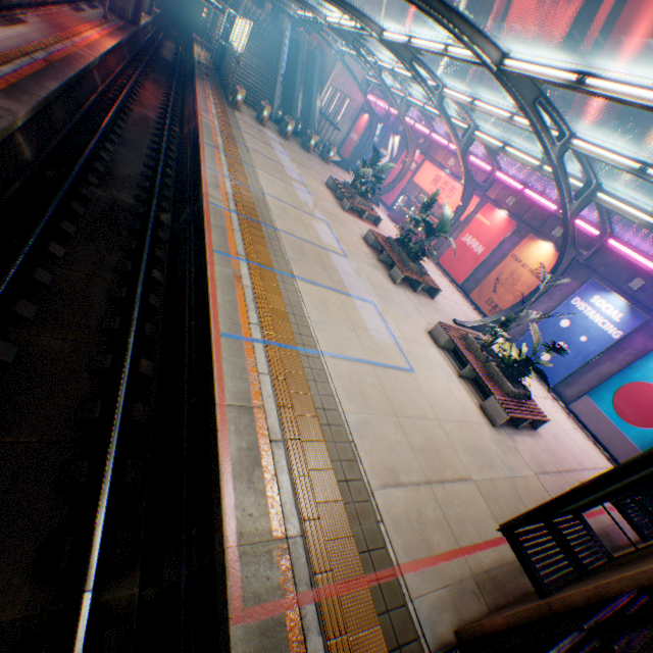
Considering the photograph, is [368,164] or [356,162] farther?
[356,162]

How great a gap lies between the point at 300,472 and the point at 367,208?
17796 millimetres

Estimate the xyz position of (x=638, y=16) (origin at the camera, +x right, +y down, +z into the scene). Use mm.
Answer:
(14059, -13967, 14727)

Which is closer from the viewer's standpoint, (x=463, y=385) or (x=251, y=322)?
(x=251, y=322)

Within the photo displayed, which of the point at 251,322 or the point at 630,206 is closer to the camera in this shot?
the point at 251,322

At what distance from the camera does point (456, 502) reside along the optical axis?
6.40 metres

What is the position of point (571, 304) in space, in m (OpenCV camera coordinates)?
(10.91, -0.98, 14.52)

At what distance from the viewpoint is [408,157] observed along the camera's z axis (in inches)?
925

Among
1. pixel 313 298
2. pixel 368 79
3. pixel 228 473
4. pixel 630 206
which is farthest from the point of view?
pixel 368 79

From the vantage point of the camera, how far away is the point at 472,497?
677 cm

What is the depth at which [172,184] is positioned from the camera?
1264cm

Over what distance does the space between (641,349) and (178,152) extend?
70.7 ft

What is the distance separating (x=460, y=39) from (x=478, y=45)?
1.78 ft

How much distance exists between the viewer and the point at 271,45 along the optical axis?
30.2 m

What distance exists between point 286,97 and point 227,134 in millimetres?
17560

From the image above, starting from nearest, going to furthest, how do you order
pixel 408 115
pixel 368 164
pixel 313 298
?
pixel 313 298 → pixel 368 164 → pixel 408 115

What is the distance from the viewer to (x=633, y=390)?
12.3 m

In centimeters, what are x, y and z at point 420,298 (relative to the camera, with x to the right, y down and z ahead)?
(424, -126, 1466)

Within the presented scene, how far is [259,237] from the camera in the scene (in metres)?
10.4

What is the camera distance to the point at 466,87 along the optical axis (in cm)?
3603

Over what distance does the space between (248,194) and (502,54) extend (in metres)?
8.77

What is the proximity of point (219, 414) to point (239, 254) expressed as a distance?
5138 millimetres

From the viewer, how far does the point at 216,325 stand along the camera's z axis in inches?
254
